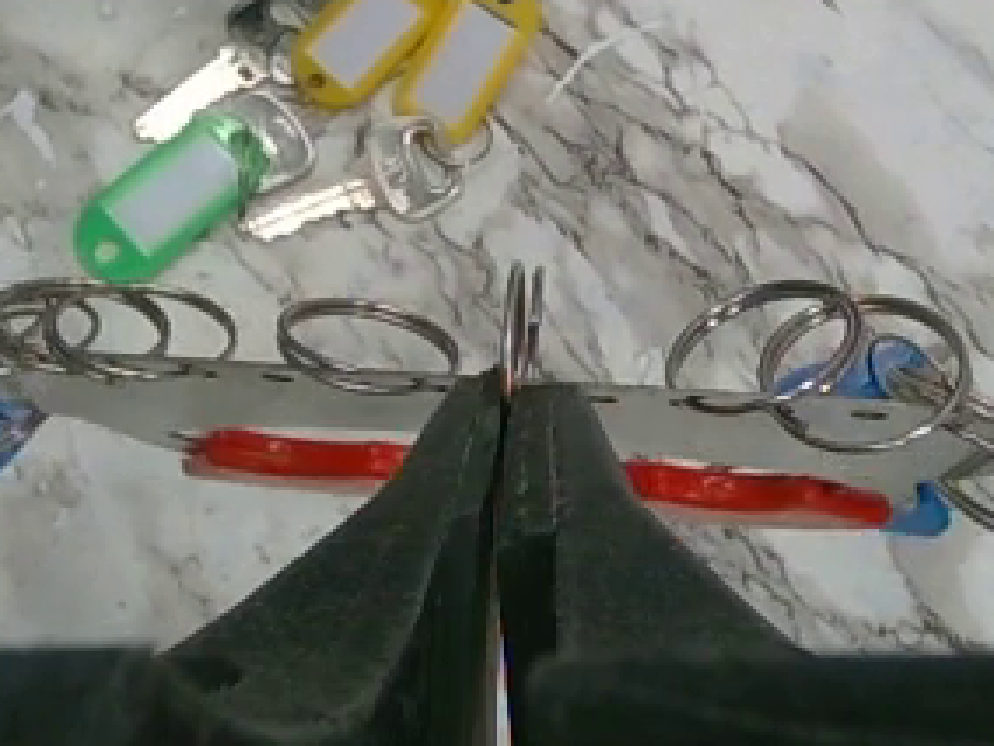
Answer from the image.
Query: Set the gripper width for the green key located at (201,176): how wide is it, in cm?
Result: Close to 2.3cm.
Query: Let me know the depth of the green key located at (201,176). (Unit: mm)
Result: 318mm from the camera.
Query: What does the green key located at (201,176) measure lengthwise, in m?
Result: Approximately 0.049m.
